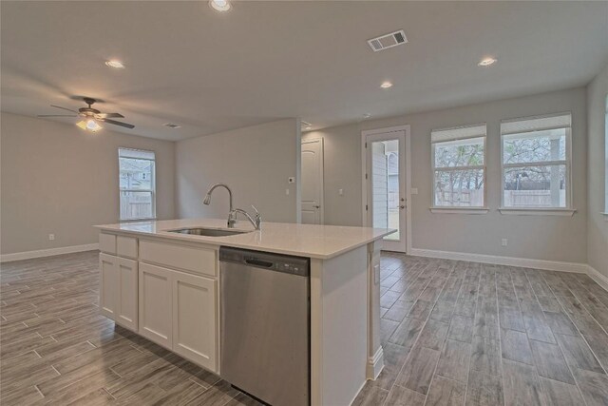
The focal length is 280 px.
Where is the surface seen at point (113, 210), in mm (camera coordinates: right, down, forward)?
(-4339, 173, 6316)

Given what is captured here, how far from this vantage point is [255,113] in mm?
4957

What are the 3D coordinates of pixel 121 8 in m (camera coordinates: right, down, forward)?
(-1.41, -1.50, 2.14)

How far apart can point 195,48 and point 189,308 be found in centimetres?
243

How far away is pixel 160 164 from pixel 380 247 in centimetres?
701

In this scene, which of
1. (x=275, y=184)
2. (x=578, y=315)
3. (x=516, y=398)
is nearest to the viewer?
(x=516, y=398)

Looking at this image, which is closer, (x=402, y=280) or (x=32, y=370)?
(x=32, y=370)

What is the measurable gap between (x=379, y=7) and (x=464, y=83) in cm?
216

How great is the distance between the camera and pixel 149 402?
1538 mm

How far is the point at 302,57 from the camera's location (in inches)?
116

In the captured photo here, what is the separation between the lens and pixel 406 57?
116 inches

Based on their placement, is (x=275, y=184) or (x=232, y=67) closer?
(x=232, y=67)

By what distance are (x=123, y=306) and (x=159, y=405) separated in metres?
0.99

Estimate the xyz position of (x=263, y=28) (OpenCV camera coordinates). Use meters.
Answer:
(-0.35, -1.53, 2.42)

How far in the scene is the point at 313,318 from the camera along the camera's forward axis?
126cm

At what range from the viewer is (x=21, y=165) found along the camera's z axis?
5055mm

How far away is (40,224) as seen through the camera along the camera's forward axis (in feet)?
17.4

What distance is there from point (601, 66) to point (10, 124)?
29.0 ft

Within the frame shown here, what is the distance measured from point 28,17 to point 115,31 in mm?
608

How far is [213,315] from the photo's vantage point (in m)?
1.62

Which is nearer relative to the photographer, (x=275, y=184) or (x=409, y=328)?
(x=409, y=328)

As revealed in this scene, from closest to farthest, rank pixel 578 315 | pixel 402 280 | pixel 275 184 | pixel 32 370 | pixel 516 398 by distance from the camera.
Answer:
pixel 516 398, pixel 32 370, pixel 578 315, pixel 402 280, pixel 275 184

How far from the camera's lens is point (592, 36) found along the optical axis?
262 cm
